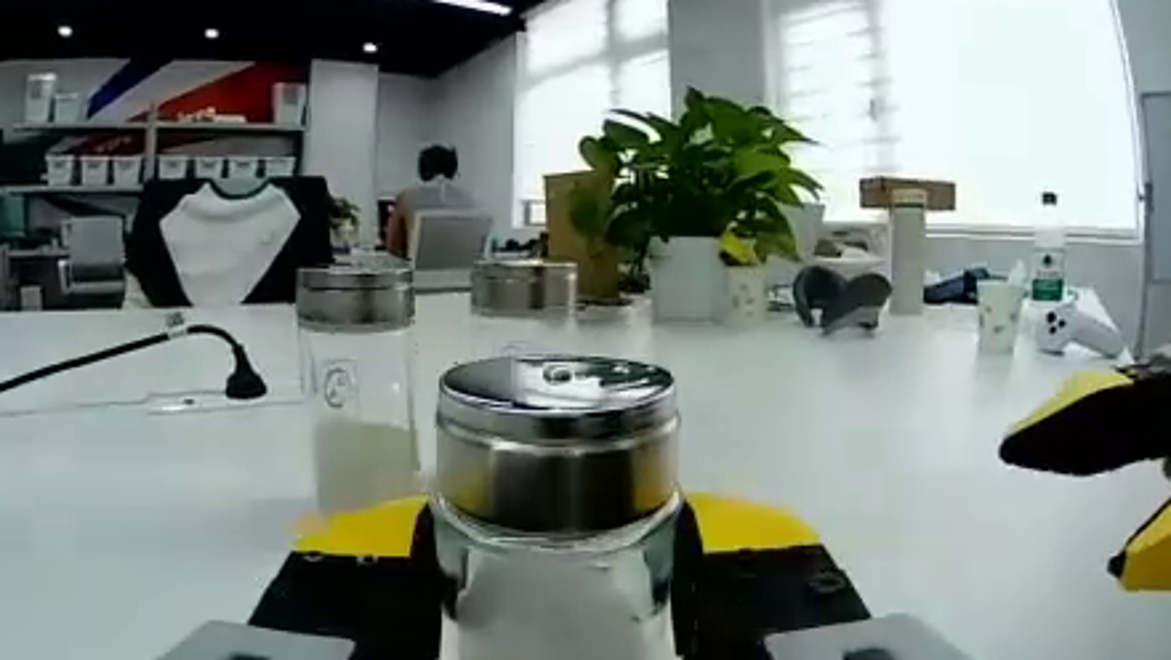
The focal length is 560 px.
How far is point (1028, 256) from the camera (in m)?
1.500
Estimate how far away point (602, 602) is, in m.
0.082
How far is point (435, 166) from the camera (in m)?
2.731
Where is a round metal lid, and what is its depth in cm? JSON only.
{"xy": [517, 397], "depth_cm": 8.8}
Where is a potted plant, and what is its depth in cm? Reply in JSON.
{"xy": [706, 179], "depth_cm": 80.4}
